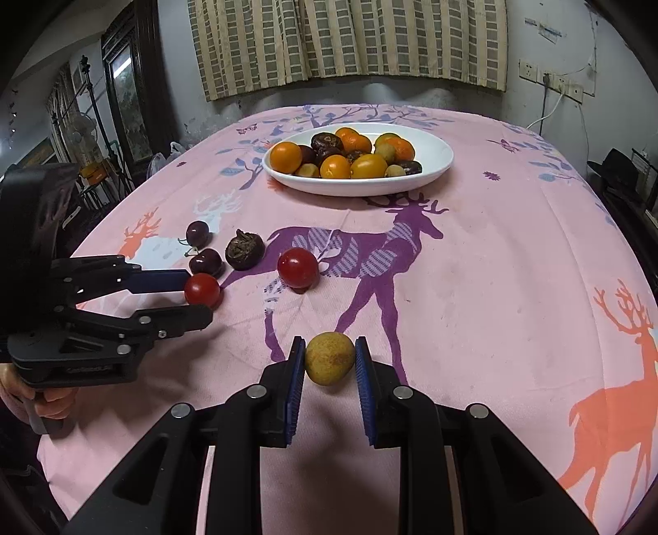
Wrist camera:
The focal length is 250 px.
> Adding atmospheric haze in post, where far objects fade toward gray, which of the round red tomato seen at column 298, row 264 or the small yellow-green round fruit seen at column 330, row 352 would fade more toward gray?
the round red tomato
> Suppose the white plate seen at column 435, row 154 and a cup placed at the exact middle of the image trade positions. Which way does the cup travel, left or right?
right
